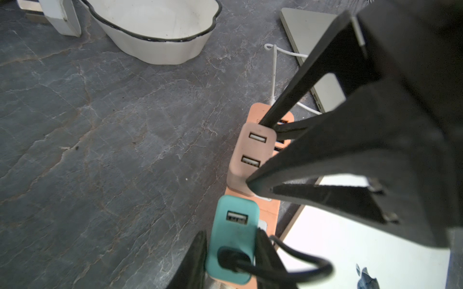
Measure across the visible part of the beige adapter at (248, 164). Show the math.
Real span ≈ 4.6 cm
Opposite edges: (238, 191), (263, 125)
Apparent span = √((263 - 238)² + (191 - 125)²) = 71 px
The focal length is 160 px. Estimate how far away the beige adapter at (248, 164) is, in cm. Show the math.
Depth = focal length × real span / apparent span = 160 × 4.6 / 71 = 10.4 cm
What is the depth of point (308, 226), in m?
0.177
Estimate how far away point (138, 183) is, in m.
0.151
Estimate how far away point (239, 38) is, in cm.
24.5
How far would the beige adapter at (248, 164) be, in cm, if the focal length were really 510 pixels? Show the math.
Depth = focal length × real span / apparent span = 510 × 4.6 / 71 = 33.0 cm
